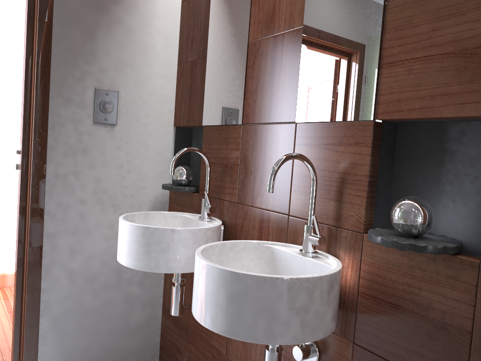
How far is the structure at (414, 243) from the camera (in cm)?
105.4
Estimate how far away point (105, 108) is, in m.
1.954
